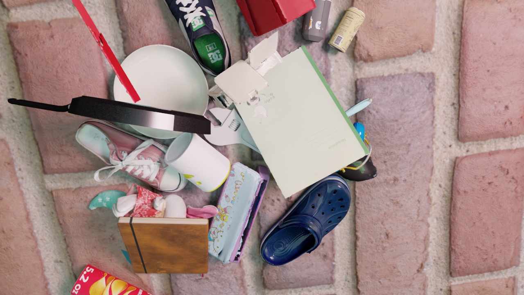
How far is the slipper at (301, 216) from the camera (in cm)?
81.0
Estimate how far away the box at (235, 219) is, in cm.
79.0
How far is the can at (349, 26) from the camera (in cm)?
73.3
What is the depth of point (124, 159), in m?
0.704
